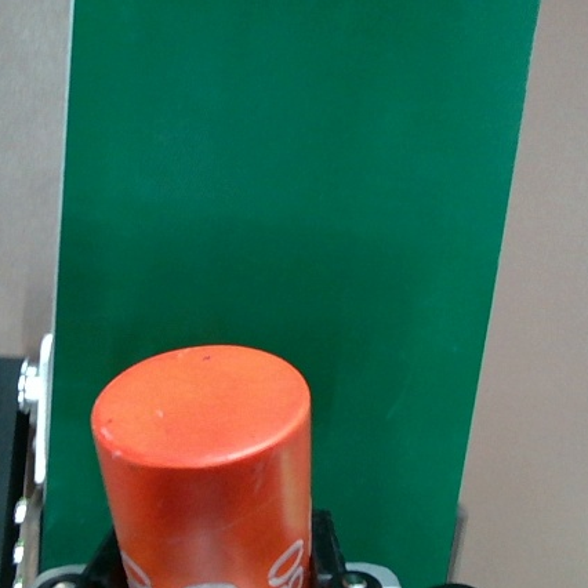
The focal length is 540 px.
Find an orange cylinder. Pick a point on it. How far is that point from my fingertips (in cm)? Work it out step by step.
Where the fingertips would meet: at (226, 538), depth: about 16.4 cm
Orange cylinder: at (202, 429), depth: about 10.2 cm
Ahead = object depth - fingertip depth = 10.2 - 16.4 = -6.2 cm
Right of the fingertips: about -0.1 cm
Down from the fingertips: about -4.4 cm
Total distance = sqrt(ahead^2 + right^2 + down^2) = sqrt((-6.2)^2 + (-0.1)^2 + (-4.4)^2) = 7.6 cm
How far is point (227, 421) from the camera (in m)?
0.10
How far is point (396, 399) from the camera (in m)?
0.19
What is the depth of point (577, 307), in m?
0.29
